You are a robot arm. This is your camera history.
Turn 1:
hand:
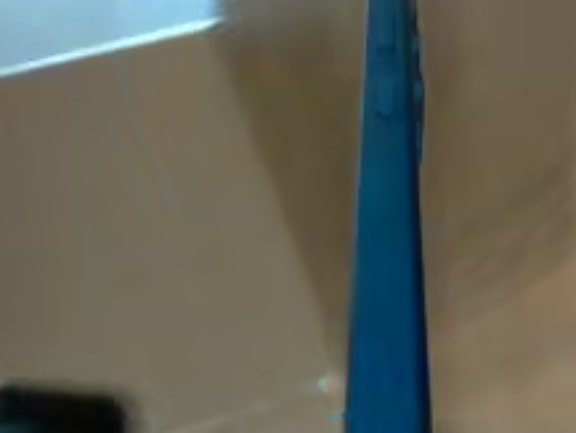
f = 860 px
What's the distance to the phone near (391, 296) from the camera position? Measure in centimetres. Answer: 9.6 centimeters
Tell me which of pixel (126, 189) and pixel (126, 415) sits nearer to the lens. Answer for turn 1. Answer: pixel (126, 415)
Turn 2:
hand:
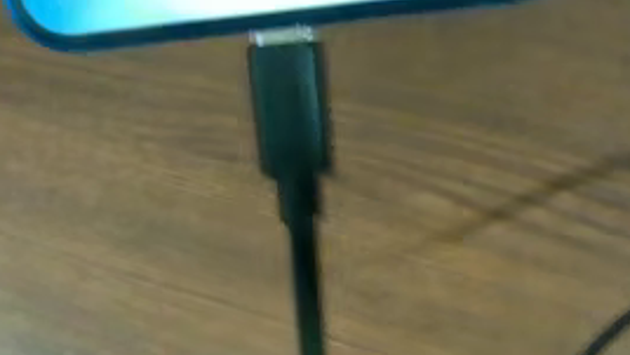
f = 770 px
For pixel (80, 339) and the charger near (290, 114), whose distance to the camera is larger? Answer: pixel (80, 339)
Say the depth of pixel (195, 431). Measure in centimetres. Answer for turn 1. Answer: 85.4 centimeters
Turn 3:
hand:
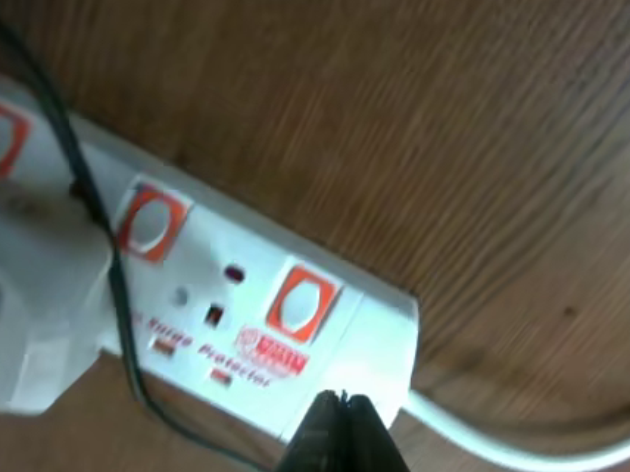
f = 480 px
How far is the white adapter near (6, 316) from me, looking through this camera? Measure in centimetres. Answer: 13.2 centimeters
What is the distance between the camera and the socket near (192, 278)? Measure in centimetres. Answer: 15.5 centimeters
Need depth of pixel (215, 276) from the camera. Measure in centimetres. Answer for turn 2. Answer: 34.0 centimeters
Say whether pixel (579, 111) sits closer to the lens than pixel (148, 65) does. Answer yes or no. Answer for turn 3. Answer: yes
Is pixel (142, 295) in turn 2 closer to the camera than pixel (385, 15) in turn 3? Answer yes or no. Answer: no
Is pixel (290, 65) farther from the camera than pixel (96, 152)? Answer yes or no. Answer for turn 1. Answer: no
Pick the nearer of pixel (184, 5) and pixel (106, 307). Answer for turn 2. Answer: pixel (184, 5)
